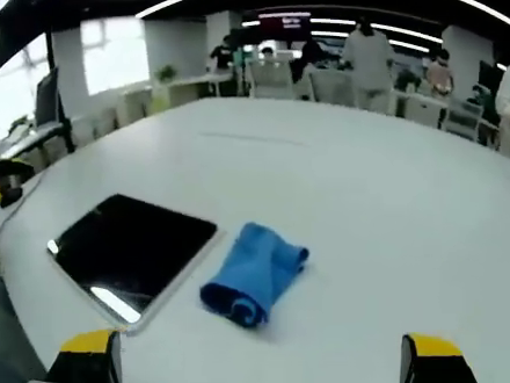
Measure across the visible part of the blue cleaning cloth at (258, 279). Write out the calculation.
Actual size ≈ 5.8 cm
Edge pixels: (226, 258), (280, 294)
Apparent size = sqrt((280 - 226)^2 + (294 - 258)^2) = 65 px
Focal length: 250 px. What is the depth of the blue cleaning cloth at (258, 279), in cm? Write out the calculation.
Depth = focal length * actual size / apparent size = 250 * 5.8 / 65 = 22.3 cm
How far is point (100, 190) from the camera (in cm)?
40.4
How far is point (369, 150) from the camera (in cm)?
49.9
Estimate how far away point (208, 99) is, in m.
1.202
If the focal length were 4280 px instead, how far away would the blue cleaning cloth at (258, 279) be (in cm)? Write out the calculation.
Depth = focal length * actual size / apparent size = 4280 * 5.8 / 65 = 381.9 cm
